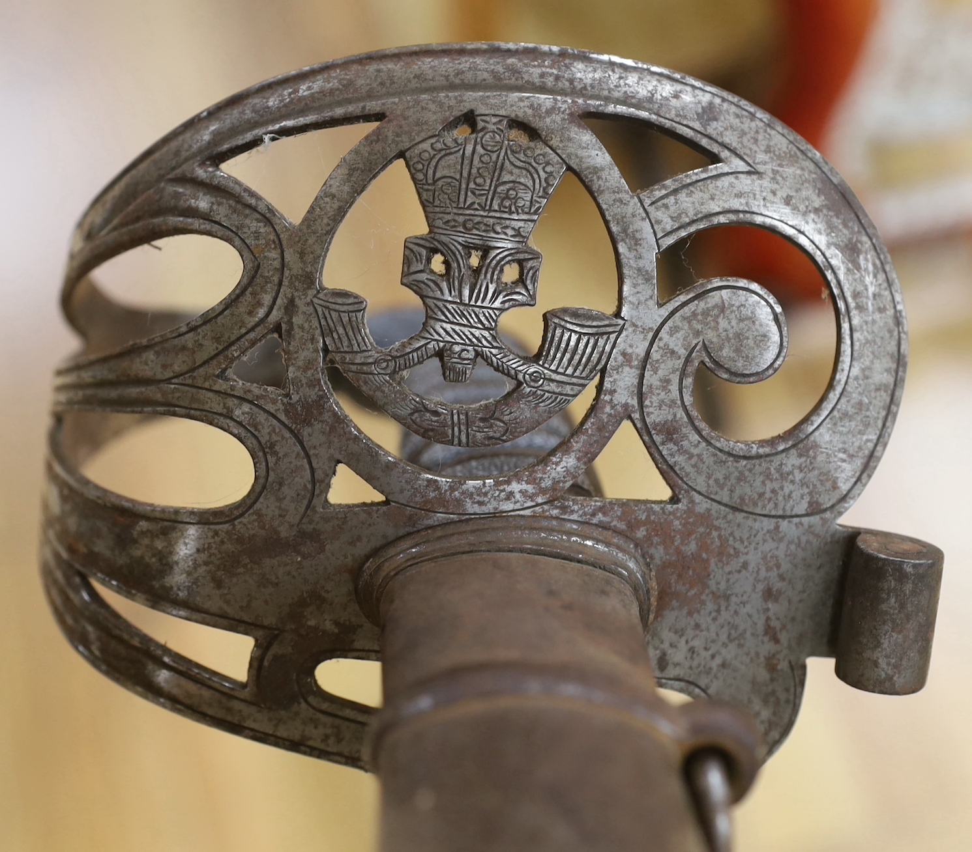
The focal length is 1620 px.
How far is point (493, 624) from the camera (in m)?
0.179
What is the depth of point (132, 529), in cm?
21.3
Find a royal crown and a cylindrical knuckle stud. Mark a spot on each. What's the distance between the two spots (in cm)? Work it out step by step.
Royal crown: at (483, 179), depth ≈ 19.9 cm
Cylindrical knuckle stud: at (888, 613), depth ≈ 21.1 cm
Offset in the image plane ≈ 7.6 cm
Depth offset = 21.1 − 19.9 = 1.2 cm
Total distance = √(offset in the image plane² + depth offset²) = √(7.6² + 1.2²) = 7.7 cm
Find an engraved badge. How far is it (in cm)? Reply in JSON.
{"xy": [473, 290], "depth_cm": 20.1}
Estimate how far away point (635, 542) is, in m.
0.209
